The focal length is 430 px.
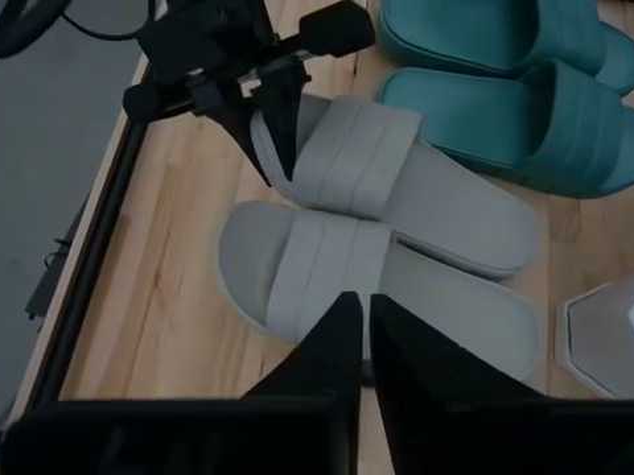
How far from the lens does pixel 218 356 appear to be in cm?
46.9

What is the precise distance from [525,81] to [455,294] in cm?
21.0

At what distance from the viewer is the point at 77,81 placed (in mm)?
1564

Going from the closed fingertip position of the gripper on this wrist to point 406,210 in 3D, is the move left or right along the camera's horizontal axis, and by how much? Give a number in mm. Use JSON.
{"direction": "right", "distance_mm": 60}

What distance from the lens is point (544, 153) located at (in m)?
0.335

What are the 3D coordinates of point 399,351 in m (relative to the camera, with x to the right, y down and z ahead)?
(0.014, 0.019, 0.072)

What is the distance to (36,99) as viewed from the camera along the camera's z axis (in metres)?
1.531

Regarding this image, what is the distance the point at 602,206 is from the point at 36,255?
1485mm

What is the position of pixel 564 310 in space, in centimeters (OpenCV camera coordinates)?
(28.7, 8.5, 48.7)

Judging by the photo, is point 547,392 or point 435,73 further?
point 547,392

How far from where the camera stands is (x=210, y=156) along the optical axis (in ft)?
1.801

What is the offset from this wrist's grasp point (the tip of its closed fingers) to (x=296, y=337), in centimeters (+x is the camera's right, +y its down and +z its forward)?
(-2.6, 4.9, 18.8)

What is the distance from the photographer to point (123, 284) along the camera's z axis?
49.0 centimetres

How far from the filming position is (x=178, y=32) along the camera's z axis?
0.241 m

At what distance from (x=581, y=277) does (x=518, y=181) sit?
9.28 inches

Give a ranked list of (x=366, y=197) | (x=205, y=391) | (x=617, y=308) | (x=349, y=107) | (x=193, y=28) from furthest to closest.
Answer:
1. (x=205, y=391)
2. (x=617, y=308)
3. (x=349, y=107)
4. (x=366, y=197)
5. (x=193, y=28)

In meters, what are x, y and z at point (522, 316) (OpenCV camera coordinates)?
(0.156, 0.060, 0.320)

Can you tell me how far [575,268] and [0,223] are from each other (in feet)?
5.191

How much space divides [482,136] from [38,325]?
1375mm

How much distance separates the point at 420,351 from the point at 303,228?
243 millimetres

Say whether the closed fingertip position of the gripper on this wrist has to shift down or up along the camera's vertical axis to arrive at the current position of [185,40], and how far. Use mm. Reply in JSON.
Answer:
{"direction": "up", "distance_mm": 133}

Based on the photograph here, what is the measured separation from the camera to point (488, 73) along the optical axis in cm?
39.8

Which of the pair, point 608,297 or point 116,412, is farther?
point 608,297

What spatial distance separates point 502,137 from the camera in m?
0.374

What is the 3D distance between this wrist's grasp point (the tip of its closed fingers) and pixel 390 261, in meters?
0.227

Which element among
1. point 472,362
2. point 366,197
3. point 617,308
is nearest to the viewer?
point 472,362

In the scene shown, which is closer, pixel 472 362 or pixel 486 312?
pixel 472 362
